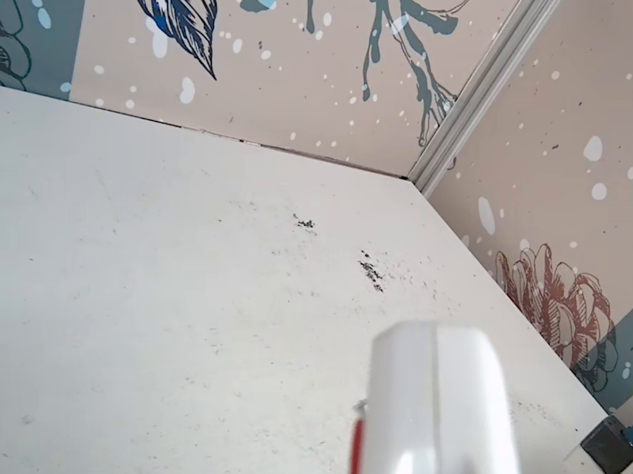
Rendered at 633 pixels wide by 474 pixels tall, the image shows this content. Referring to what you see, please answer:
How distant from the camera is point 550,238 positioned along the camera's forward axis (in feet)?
2.461

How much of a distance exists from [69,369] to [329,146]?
54.7cm

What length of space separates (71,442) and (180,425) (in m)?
0.058

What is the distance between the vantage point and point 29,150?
0.457 metres

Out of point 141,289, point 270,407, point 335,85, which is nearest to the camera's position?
point 270,407

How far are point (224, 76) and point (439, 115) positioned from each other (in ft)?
1.284

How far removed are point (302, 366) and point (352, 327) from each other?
0.089 metres

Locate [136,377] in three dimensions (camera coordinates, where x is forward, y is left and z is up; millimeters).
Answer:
(335, 110, -85)

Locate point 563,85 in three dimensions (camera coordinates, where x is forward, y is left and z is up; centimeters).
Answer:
(74.9, -38.7, 22.2)

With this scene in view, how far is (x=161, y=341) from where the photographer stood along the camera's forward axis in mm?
367

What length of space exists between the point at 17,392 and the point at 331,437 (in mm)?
191

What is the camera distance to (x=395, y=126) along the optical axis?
0.842 metres

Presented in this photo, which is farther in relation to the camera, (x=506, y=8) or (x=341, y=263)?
(x=506, y=8)

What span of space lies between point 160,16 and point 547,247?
0.594m

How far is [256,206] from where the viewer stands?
56.5cm

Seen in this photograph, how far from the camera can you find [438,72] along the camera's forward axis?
2.658 ft

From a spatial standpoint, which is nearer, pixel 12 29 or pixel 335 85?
pixel 12 29

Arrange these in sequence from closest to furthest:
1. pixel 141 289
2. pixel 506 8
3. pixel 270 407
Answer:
1. pixel 270 407
2. pixel 141 289
3. pixel 506 8

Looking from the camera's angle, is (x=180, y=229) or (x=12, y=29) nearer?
(x=180, y=229)

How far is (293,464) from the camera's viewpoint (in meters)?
0.334

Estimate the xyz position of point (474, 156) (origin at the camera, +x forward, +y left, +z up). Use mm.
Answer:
(871, -284, 134)

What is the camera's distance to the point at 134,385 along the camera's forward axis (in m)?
0.330

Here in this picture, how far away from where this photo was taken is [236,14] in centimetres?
61.5
